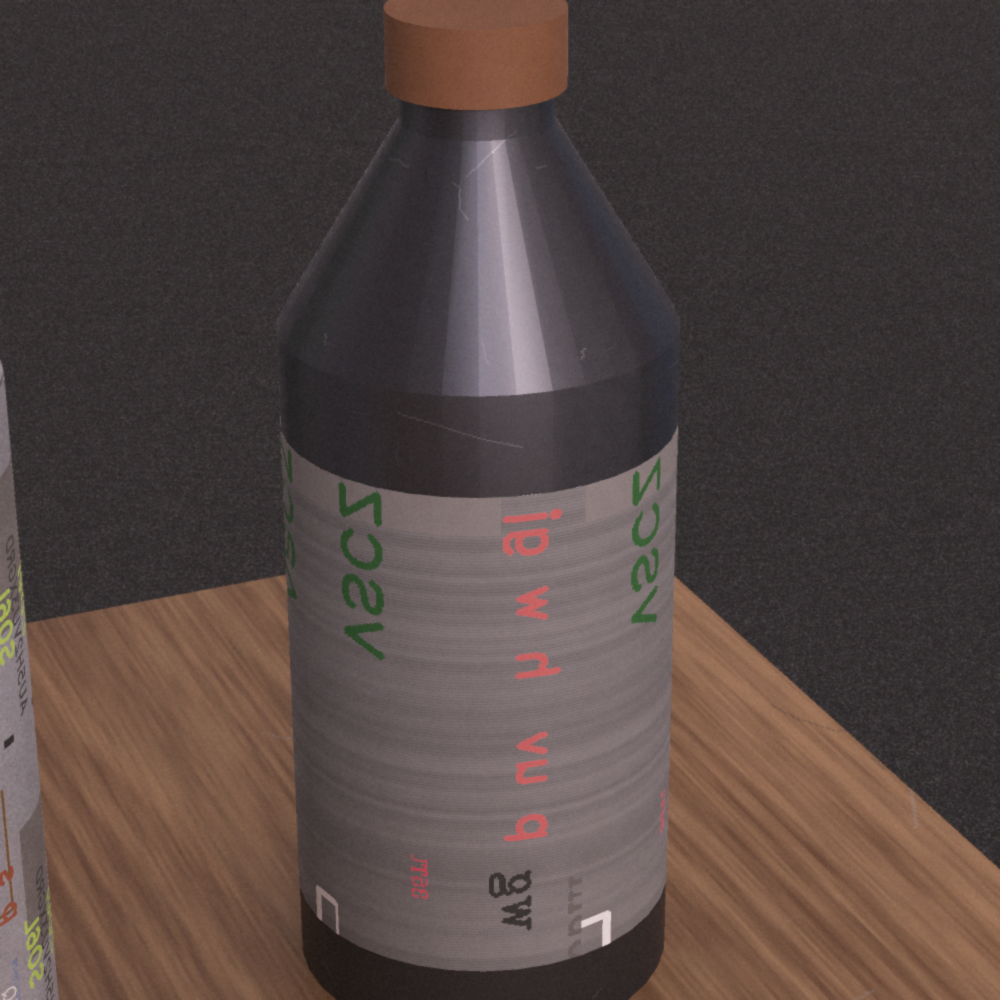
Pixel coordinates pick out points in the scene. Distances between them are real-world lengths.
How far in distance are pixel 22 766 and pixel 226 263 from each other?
97.27 inches

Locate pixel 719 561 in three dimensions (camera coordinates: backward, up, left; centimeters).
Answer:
(-220.5, -5.1, -18.1)

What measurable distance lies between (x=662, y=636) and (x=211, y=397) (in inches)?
82.28

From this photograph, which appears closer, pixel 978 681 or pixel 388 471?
pixel 388 471

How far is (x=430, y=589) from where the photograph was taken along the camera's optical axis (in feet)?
1.447

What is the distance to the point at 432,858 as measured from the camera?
1.519 ft

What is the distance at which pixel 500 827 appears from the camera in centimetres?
45.9

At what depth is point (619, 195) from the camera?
308.2 cm

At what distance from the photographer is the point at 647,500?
1.476 ft

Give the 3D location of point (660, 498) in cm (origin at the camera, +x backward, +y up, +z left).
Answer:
(-45.4, 0.0, -2.7)

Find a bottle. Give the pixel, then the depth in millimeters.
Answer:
[480, 543], 437 millimeters

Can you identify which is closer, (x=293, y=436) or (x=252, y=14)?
(x=293, y=436)

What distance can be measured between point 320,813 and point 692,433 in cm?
198.8

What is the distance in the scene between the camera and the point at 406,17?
0.428 metres

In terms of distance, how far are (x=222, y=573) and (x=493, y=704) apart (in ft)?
5.756

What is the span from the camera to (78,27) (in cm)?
378.2

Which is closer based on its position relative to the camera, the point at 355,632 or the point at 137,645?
the point at 355,632

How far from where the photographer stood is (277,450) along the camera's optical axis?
2418mm
